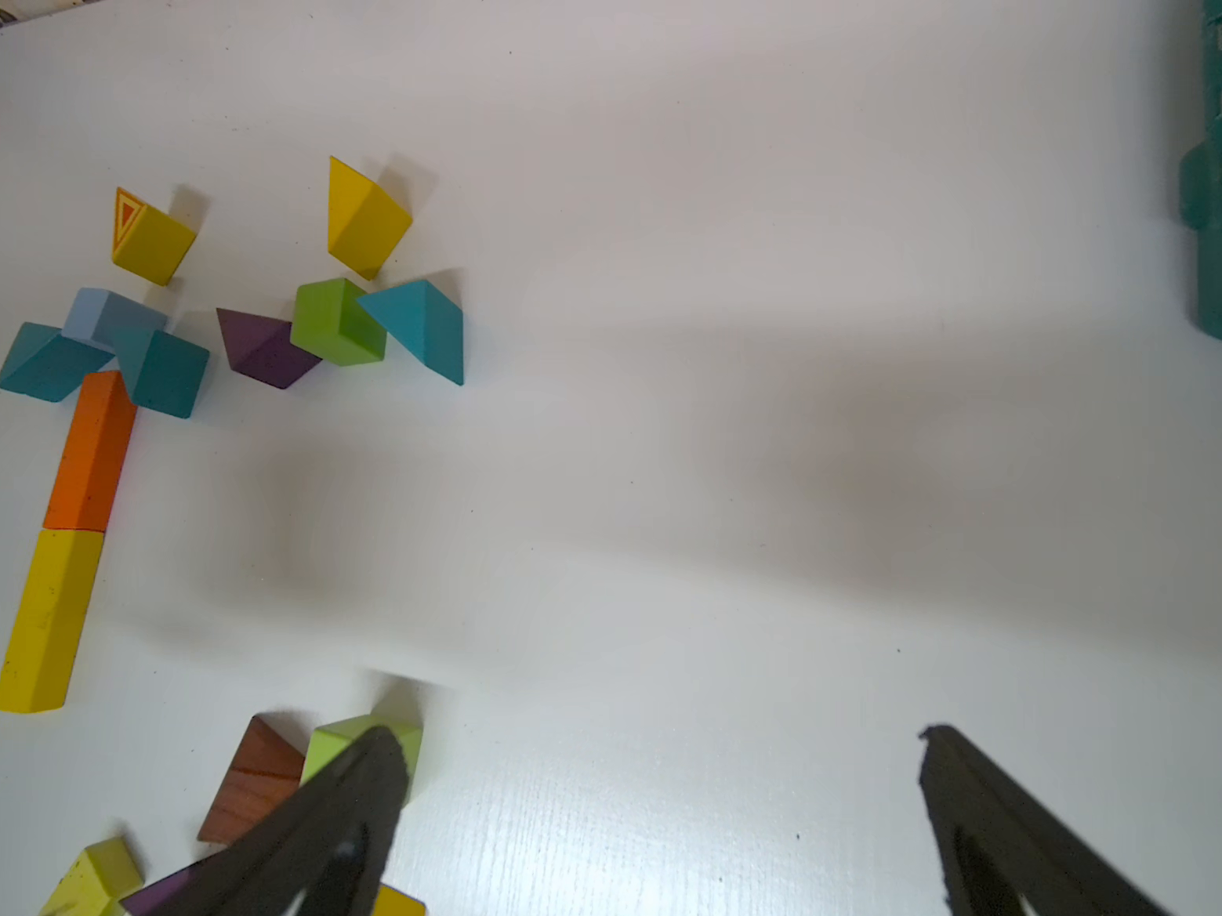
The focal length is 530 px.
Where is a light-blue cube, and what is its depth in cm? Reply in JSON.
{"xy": [104, 311], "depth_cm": 30.7}
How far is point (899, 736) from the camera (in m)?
0.186
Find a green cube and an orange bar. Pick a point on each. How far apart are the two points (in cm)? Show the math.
Green cube: at (335, 331), depth ≈ 25.5 cm
Orange bar: at (88, 472), depth ≈ 30.1 cm
Offset across the image ≈ 18.0 cm
Depth offset = 30.1 − 25.5 = 4.6 cm
Total distance = √(offset across the image² + depth offset²) = √(18.0² + 4.6²) = 18.6 cm
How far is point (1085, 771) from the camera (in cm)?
17.1
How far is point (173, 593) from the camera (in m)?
0.280
